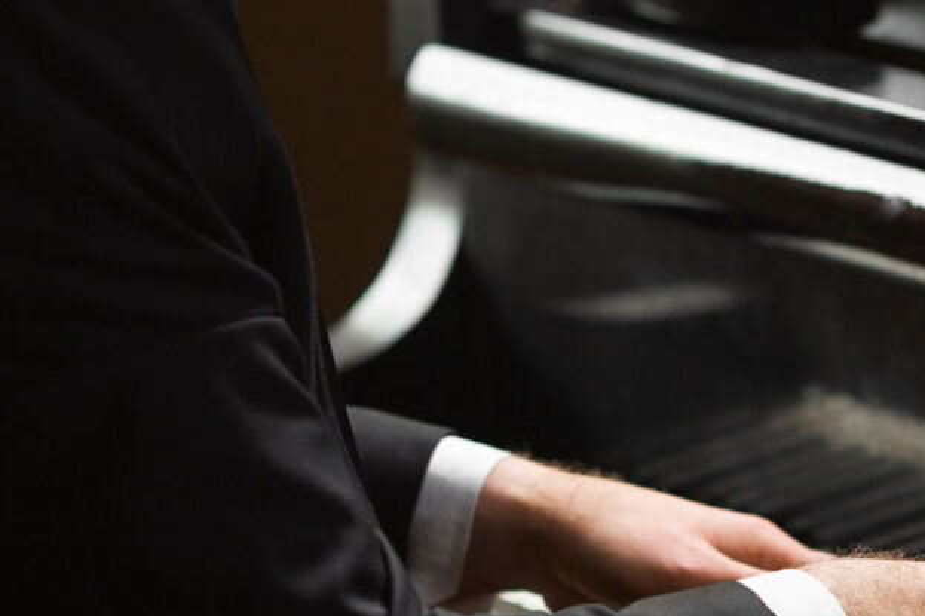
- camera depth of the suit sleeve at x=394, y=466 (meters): 1.47
